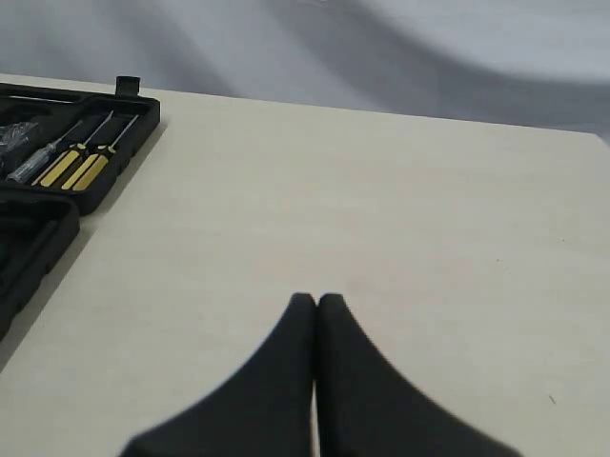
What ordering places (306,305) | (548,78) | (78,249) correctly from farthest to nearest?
(548,78) > (78,249) > (306,305)

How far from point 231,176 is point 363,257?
174mm

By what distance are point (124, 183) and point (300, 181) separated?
17.8 centimetres

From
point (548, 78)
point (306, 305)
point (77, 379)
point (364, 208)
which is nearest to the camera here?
point (306, 305)

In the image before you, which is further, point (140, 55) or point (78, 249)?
point (140, 55)

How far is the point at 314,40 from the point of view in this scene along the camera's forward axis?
0.823 m

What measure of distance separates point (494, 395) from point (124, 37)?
82.2cm

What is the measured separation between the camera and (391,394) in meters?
0.072

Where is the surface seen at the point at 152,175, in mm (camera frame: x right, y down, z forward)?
(-155, -35, 485)

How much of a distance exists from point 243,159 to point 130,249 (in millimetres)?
181

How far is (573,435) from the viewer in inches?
11.26

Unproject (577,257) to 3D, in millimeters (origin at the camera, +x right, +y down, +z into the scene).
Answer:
(247, 43, 429)

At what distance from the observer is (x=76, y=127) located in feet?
1.646

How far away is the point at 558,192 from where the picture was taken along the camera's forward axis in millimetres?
520

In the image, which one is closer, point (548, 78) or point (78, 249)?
point (78, 249)

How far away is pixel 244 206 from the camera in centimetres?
45.4

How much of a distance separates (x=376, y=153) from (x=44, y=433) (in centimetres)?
42.4

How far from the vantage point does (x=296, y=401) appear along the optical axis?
0.069 metres

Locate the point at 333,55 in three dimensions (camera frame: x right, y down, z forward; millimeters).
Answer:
(52, -273, 835)

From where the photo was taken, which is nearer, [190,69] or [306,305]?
[306,305]

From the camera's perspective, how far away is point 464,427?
2.51 inches

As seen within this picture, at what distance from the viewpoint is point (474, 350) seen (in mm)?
333

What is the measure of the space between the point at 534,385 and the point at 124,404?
260 mm
